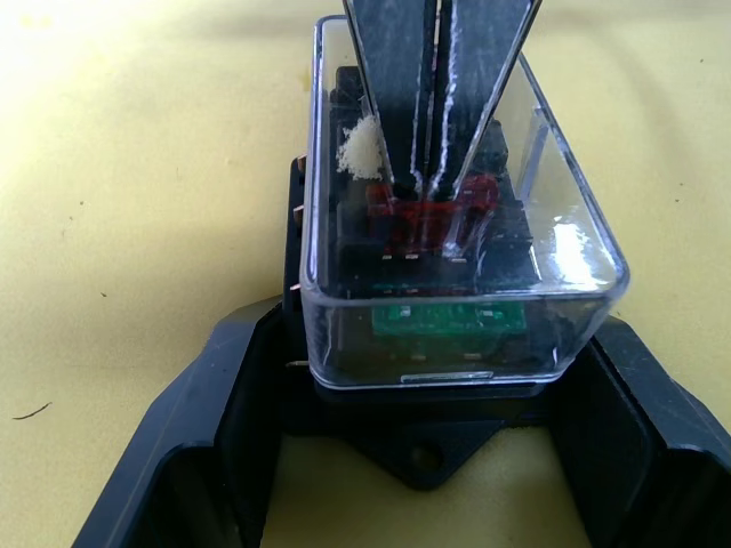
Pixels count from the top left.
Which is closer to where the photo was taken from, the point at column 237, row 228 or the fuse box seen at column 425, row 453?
The fuse box seen at column 425, row 453 sits closer.

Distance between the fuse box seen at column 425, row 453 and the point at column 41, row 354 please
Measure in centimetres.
I get 8.6 centimetres.

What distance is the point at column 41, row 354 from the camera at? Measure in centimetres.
I'd estimate 9.8 centimetres.

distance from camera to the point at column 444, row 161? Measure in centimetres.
Approximately 6.0 centimetres.

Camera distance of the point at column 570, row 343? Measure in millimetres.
The depth is 63 millimetres.

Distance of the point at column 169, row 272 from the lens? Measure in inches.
Roughly 4.2 inches.

